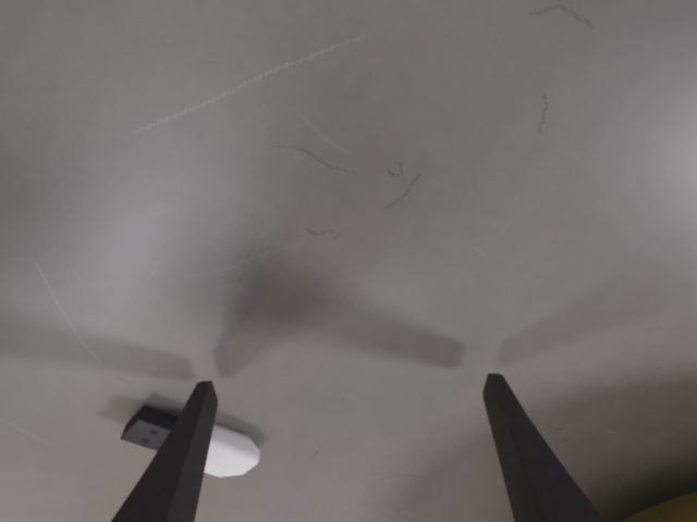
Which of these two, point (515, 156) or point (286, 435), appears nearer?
point (515, 156)

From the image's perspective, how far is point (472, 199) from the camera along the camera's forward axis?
8.7 cm

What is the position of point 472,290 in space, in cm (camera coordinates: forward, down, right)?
(10.1, 0.7, 2.7)

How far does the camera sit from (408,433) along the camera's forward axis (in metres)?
0.14

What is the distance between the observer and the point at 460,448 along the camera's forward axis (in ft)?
0.47

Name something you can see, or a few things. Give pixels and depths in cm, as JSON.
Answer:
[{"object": "plug", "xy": [223, 447], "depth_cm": 12.6}]

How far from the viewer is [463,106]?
75mm

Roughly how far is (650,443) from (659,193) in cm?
9.9

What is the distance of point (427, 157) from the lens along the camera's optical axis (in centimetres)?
8.1

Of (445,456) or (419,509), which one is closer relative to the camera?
(445,456)

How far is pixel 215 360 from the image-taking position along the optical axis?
0.11m

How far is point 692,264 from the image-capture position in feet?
0.33

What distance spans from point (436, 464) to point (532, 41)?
12.8 cm

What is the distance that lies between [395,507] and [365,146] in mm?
143

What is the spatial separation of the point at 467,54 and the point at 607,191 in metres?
0.04

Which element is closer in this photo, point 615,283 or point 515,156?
point 515,156

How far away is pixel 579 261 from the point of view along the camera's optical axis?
0.319 ft

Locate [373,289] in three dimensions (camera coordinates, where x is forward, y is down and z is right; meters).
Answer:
(0.100, 0.006, 0.005)
